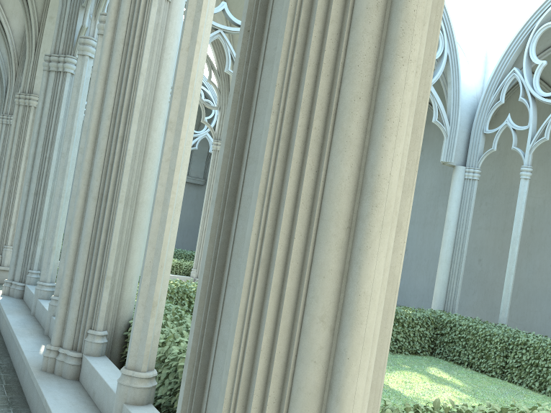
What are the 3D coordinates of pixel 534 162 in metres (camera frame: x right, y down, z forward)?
(7.20, -1.22, 17.52)

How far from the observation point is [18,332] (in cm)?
717

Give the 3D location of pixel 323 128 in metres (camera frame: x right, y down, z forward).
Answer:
(0.17, -0.28, 2.32)

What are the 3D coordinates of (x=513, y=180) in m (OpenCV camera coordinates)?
(6.83, -0.76, 18.10)

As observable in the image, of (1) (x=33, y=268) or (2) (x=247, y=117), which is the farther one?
(1) (x=33, y=268)

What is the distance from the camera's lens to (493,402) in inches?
340

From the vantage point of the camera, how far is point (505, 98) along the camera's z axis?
61.9ft

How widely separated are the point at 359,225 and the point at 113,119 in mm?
4014

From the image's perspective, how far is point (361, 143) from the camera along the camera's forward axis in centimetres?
227

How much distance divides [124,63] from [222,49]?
1064 cm

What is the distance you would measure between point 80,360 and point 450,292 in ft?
31.8

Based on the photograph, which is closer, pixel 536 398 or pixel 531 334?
pixel 536 398

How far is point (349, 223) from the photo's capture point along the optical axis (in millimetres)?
2255

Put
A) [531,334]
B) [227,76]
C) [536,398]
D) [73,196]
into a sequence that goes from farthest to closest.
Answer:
[227,76]
[531,334]
[536,398]
[73,196]

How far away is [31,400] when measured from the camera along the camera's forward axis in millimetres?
5714

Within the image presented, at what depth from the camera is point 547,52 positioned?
1363 centimetres

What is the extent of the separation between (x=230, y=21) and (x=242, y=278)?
9672 mm

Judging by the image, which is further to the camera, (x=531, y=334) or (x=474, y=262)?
(x=474, y=262)

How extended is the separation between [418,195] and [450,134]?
8404 mm

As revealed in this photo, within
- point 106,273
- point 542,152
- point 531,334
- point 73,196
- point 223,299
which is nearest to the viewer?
point 223,299

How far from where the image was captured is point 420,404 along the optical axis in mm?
4025

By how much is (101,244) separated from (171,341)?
117 centimetres

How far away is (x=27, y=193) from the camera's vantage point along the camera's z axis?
390 inches
